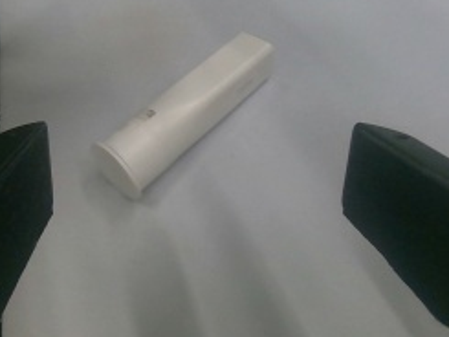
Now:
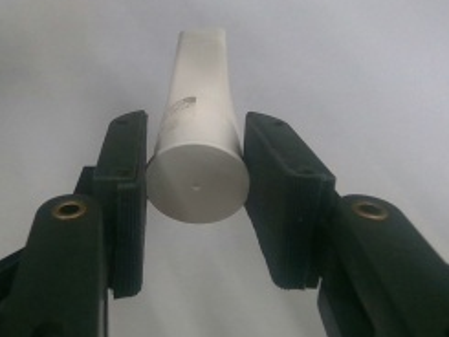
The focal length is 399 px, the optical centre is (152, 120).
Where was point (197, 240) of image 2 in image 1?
[304, 289]
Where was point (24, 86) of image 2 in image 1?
[103, 108]
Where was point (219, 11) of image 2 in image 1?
[316, 17]
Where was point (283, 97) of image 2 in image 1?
[406, 112]
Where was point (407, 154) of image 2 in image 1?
out of view
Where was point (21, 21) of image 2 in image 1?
[101, 42]
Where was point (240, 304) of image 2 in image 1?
out of view
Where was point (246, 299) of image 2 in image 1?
out of view
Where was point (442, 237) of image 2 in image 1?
out of view
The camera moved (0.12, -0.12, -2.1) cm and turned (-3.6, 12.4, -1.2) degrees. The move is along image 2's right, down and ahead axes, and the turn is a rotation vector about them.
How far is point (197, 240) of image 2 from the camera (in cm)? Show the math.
In image 1: (304, 289)
Lens distortion: small
Without the rotation = (304, 289) rotated by (3.6, -12.4, 1.2) degrees = (206, 254)
Parallax in y = 254 - 240 = 14 px
Pixels from centre = 254 - 120 = 134 px
Depth = (focal length * move down - pixels from centre * move ahead) / parallax = (399 * (-0.12) - 134 * (-2.1)) / 14 = (-47.88 - (-281.4)) / 14 = 233.52 / 14 = 16.7 cm
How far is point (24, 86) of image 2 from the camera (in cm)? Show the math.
In image 1: (103, 108)
Lens distortion: small
Without the rotation = (103, 108) rotated by (3.6, -12.4, 1.2) degrees = (12, 79)
Parallax in x = 12 - 24 = -12 px
Pixels from centre = 12 - 152 = -140 px
Depth = (focal length * move right - pixels from centre * move ahead) / parallax = (399 * 0.12 - (-140) * (-2.1)) / (-12) = (47.88 - 294) / (-12) = -246.12 / (-12) = 20.5 cm
